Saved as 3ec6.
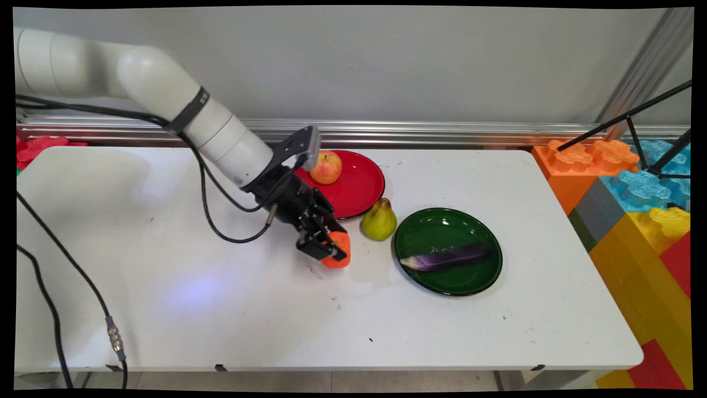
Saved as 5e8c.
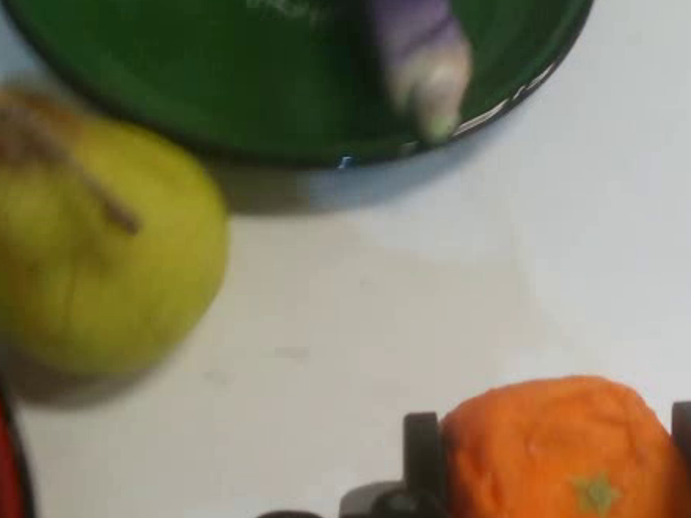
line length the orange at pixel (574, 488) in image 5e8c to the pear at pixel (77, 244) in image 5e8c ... 146 millimetres
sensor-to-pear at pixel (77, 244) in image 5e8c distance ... 247 millimetres
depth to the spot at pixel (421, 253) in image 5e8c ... 332 millimetres
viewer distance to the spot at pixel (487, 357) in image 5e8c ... 319 millimetres
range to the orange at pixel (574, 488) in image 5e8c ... 156 millimetres
